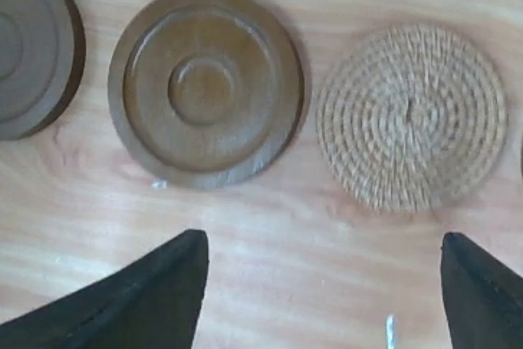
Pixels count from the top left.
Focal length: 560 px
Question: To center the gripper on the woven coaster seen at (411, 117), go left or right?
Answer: In this image, the woven coaster seen at (411, 117) sits on the gripper's right.

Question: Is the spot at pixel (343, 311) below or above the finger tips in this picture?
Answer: The spot at pixel (343, 311) appears below the finger tips in the picture.

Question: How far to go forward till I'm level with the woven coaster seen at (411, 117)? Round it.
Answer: In the gripper's forward direction, the gap from the tips to the woven coaster seen at (411, 117) measures 0.13 m.

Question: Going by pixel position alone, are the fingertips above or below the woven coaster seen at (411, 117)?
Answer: In the photo, the fingertips are below the woven coaster seen at (411, 117).

